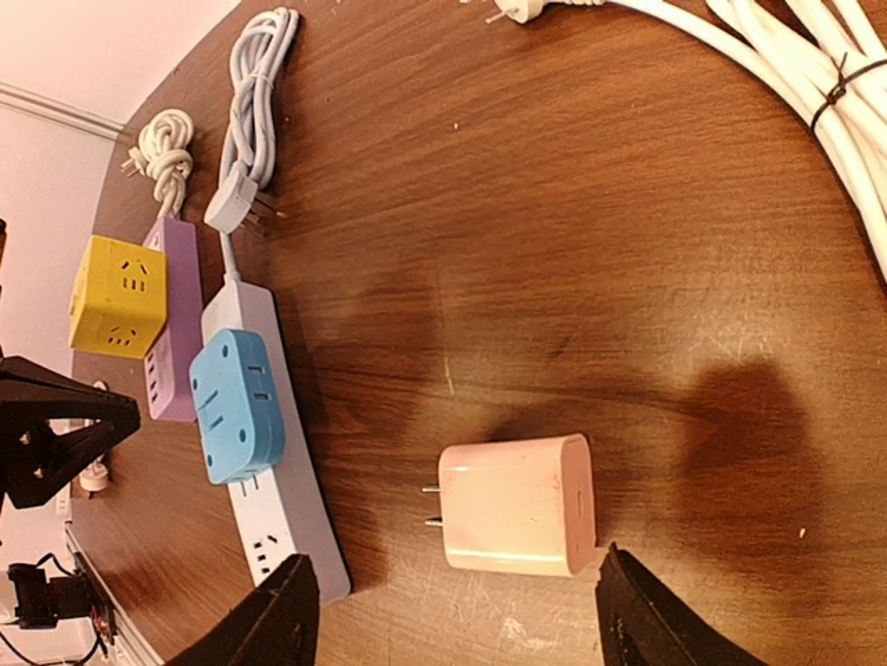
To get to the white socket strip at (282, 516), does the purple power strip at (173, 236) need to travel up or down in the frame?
down
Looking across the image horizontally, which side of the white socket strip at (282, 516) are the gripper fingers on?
right
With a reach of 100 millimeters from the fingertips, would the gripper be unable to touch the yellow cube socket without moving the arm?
yes
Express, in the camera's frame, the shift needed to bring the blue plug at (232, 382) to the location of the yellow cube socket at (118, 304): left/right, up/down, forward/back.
left: 111 millimeters; up: 38 millimeters; forward: 52 millimeters
